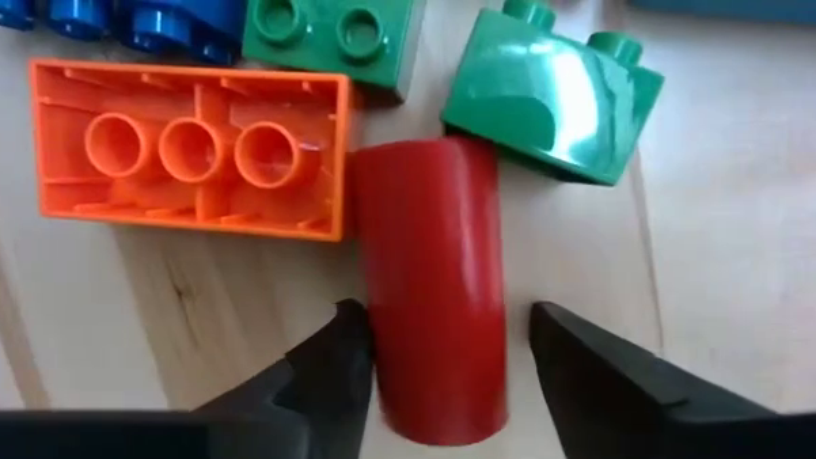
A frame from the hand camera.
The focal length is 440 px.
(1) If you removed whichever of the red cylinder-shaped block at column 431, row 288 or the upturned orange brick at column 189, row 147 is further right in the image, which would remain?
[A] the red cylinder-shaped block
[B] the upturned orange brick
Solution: B
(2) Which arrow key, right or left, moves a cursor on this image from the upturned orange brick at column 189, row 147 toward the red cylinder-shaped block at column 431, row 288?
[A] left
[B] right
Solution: B
